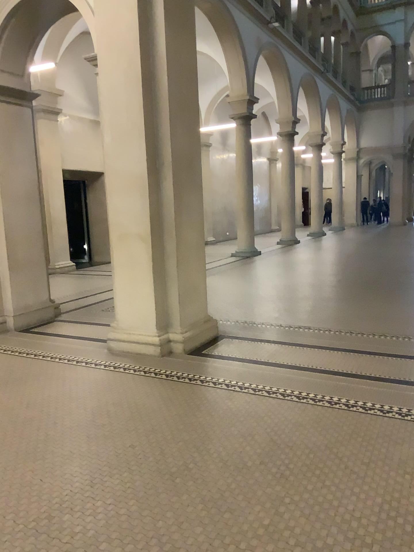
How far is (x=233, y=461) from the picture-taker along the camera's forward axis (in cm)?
274

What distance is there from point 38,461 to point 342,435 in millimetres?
1938

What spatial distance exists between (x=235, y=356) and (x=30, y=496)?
2510mm

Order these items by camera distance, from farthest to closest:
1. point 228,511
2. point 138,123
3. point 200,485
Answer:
point 138,123 → point 200,485 → point 228,511

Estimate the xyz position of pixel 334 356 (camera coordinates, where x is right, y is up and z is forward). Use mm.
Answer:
(1250, -838, 4465)

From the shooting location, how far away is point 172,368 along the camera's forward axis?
14.3 ft

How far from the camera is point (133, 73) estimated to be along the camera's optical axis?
473cm

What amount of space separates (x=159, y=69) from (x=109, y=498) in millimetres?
3991

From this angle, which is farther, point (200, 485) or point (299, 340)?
point (299, 340)

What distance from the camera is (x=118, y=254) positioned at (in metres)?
4.98

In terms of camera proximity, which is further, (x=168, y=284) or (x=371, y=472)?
(x=168, y=284)

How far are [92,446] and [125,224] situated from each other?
251 centimetres

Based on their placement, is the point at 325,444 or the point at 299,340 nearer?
the point at 325,444

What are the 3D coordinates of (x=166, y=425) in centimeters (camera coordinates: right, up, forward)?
(-28, -110, 324)

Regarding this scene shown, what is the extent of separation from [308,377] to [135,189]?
8.31 feet

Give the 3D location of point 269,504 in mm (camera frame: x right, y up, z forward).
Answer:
(326, -1207, 2354)

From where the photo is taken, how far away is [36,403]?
370cm

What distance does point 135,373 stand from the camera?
14.1ft

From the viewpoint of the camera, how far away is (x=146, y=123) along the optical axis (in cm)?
475

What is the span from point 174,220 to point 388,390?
2666 mm

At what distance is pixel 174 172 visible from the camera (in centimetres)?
488

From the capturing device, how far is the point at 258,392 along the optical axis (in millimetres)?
3754

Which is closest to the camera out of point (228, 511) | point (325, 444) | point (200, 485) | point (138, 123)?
point (228, 511)
